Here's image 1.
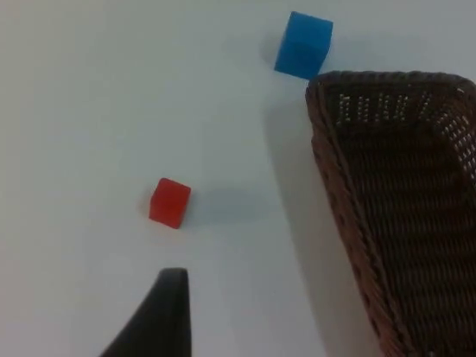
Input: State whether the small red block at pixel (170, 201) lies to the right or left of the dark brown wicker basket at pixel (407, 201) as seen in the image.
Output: Left
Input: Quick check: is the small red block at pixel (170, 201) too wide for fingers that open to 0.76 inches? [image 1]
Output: Yep
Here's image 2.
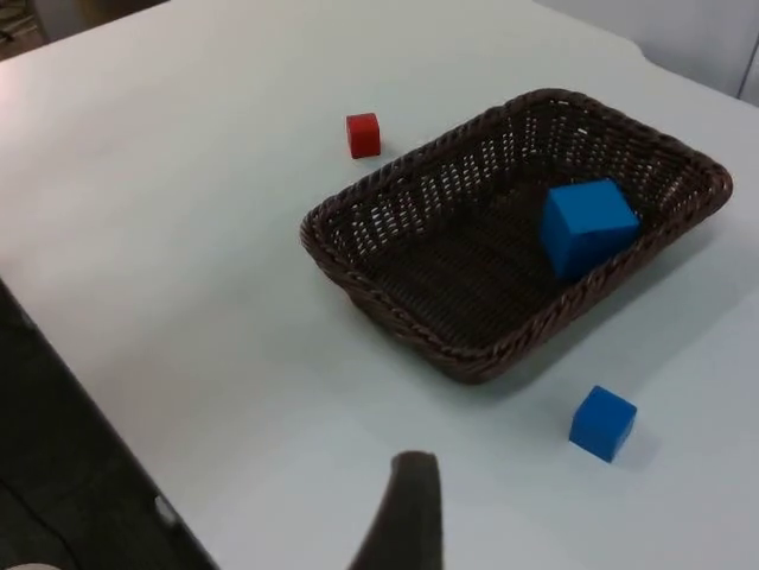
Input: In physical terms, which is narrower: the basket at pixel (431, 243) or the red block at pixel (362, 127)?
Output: The red block
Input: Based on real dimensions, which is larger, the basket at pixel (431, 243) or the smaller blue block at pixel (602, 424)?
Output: The basket
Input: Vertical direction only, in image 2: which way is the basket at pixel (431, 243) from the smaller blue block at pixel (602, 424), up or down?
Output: Up
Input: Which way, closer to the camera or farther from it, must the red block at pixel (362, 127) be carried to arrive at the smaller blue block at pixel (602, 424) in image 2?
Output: Closer
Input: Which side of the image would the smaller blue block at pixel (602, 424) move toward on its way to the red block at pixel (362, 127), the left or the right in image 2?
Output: Left
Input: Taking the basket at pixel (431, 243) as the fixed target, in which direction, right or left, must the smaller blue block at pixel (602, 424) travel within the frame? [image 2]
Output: Left
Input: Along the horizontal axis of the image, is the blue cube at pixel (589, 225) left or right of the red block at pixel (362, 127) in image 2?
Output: Right
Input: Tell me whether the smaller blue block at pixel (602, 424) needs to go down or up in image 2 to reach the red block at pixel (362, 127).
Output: Up
